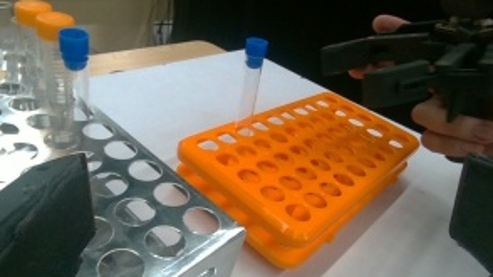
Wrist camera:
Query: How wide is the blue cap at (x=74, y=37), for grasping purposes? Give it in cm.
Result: About 1.4 centimeters.
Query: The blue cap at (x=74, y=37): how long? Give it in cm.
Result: About 2.3 centimeters.
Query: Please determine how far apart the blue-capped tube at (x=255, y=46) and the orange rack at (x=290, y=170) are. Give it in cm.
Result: About 9.8 centimeters.
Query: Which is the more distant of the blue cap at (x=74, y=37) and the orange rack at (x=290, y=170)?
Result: The orange rack.
